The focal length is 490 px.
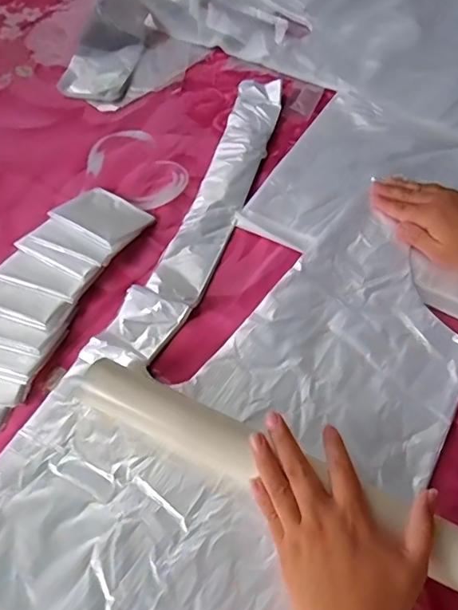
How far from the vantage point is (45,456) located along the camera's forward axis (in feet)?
1.313

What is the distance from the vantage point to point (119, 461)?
393mm

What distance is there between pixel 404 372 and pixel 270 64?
43.8 cm

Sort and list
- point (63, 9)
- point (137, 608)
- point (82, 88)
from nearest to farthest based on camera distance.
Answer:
1. point (137, 608)
2. point (82, 88)
3. point (63, 9)

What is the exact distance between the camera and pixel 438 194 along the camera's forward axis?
0.456m

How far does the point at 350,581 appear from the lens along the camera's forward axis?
0.904ft

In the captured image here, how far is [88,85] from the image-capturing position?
63.1 centimetres

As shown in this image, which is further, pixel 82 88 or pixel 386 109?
pixel 82 88

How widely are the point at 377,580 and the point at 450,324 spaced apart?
238 mm

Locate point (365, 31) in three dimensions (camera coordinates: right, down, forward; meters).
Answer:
(0.183, -0.356, 0.641)

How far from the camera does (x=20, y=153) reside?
0.590 metres

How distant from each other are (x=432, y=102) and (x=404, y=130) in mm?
63

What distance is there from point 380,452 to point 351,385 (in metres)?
0.061

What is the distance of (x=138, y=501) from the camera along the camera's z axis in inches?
14.75

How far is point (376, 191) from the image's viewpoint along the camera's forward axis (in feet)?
1.626

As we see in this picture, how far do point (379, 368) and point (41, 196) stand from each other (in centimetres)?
39.6

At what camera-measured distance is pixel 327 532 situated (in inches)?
11.64

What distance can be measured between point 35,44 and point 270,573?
0.695m

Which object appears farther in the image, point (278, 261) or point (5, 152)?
point (5, 152)

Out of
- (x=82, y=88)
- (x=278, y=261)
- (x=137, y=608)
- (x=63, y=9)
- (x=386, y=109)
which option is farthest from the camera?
(x=63, y=9)

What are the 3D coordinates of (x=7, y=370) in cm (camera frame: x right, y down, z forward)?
(-18.1, 5.7, 43.8)

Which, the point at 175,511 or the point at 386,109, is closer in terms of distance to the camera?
the point at 175,511

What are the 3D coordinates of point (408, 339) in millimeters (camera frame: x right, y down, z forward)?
(163, 32, 420)
